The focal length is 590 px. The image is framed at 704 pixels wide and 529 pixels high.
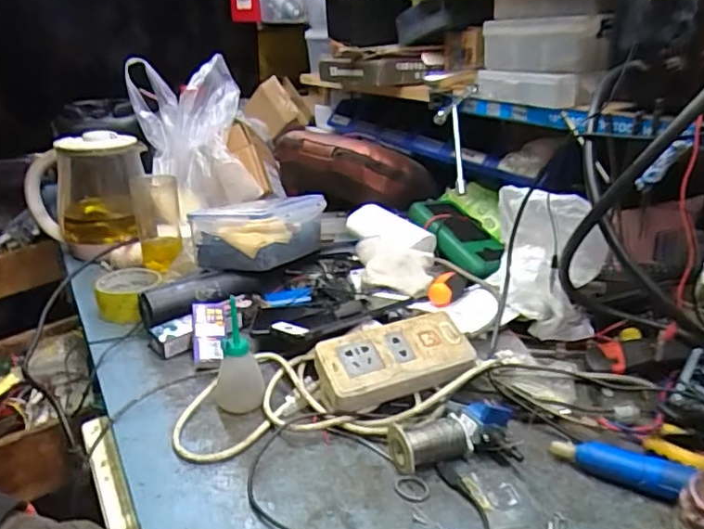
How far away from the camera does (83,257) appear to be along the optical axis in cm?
98.4

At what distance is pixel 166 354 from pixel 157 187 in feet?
1.011

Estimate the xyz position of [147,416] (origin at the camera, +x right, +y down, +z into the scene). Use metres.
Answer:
(-0.207, 0.153, 0.591)

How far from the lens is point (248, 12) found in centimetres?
136.6

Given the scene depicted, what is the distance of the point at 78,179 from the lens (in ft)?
3.368

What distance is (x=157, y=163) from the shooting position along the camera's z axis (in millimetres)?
1042

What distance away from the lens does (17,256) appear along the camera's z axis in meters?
1.408

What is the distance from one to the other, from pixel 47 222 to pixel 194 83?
363 millimetres

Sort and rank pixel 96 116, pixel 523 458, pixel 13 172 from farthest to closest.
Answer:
pixel 13 172
pixel 96 116
pixel 523 458

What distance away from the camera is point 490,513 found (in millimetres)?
461

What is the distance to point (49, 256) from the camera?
1.424 metres

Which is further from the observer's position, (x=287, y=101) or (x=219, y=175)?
(x=287, y=101)

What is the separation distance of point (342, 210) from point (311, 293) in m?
0.292

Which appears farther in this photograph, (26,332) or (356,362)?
(26,332)

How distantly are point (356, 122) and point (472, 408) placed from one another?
935 millimetres

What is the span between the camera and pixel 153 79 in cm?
99.9

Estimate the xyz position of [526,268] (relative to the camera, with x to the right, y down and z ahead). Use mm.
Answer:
(190, 4, 641)

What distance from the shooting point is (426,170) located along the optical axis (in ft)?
3.285

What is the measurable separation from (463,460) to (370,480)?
0.083m

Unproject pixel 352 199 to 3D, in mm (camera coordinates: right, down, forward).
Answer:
(2, -111, 1008)

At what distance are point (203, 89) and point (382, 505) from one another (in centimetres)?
76.1

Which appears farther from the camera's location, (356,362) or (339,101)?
(339,101)

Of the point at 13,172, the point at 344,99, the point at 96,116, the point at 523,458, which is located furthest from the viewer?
the point at 13,172
